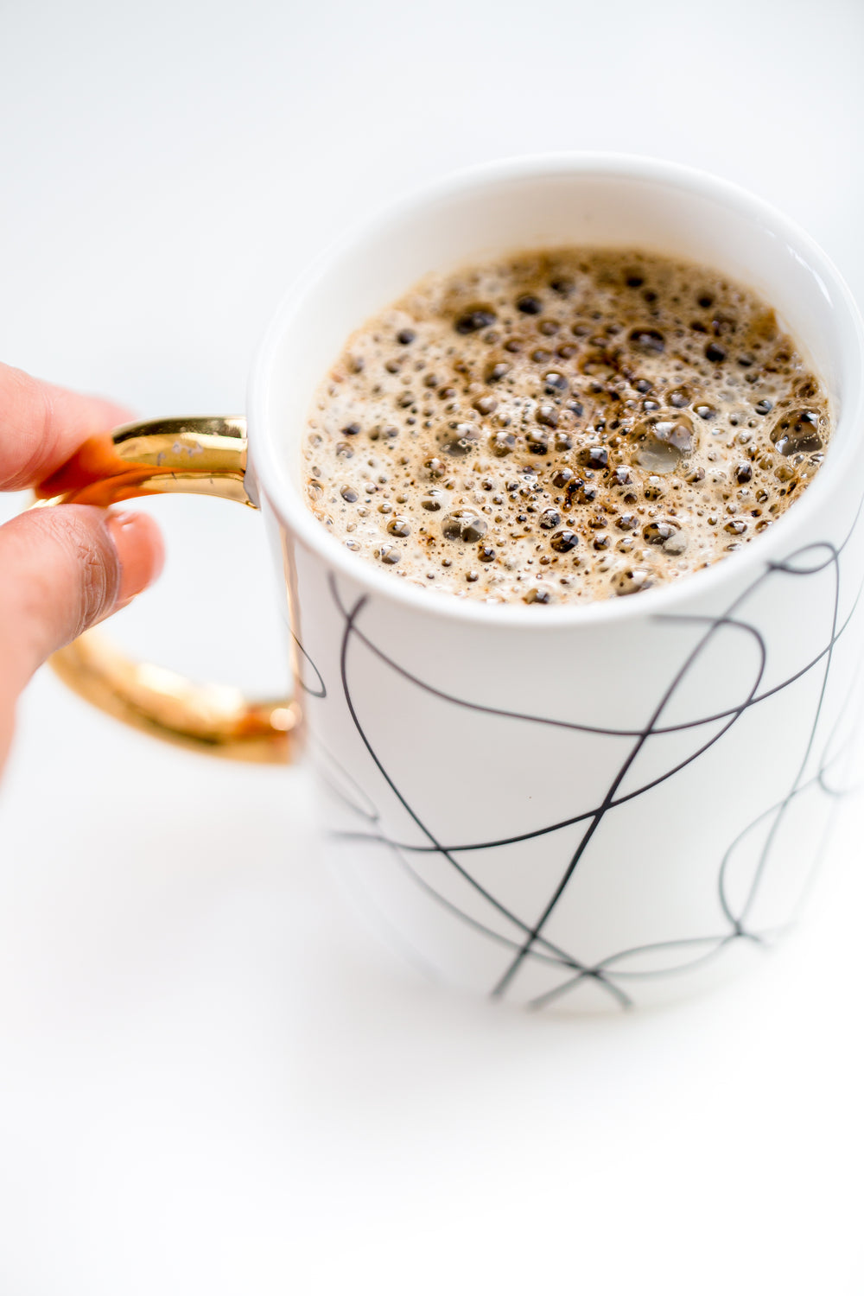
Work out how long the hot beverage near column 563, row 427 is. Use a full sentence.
The actual length of the hot beverage near column 563, row 427 is close to 2.9 inches.
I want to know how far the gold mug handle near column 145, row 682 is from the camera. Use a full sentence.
Judging by eye, the gold mug handle near column 145, row 682 is 12.1 inches from the camera.
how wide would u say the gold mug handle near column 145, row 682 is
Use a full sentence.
The gold mug handle near column 145, row 682 is roughly 1.6 inches across.
